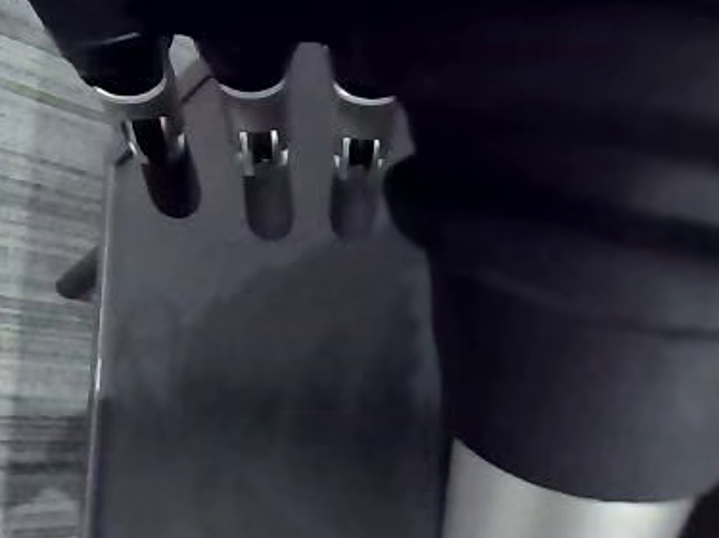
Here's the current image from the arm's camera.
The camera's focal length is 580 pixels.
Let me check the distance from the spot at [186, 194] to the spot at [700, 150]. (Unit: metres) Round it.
~0.14 metres
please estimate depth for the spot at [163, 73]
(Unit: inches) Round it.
~5 inches
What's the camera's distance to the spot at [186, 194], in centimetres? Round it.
~17 centimetres
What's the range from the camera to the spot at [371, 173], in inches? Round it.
~6 inches
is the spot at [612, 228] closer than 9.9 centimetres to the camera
yes
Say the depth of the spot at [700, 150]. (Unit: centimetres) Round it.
~5 centimetres
